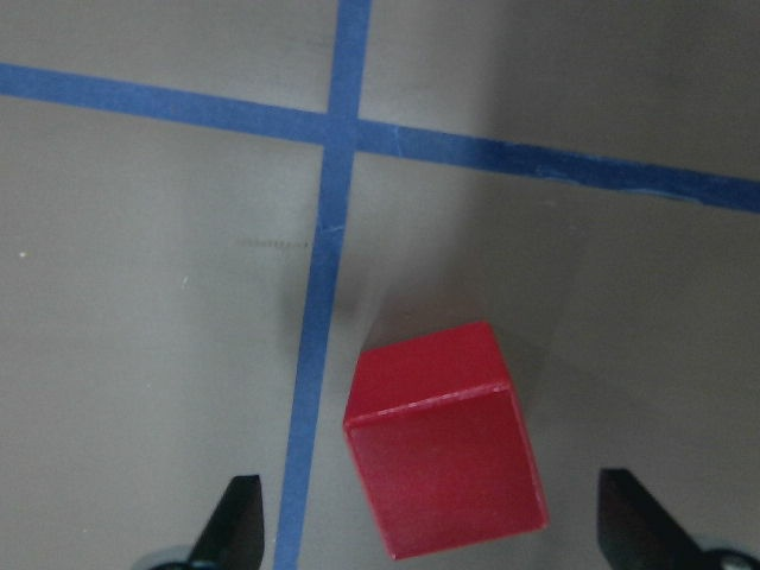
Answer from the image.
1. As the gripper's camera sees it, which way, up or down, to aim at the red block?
up
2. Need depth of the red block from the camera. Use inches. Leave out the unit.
5.7
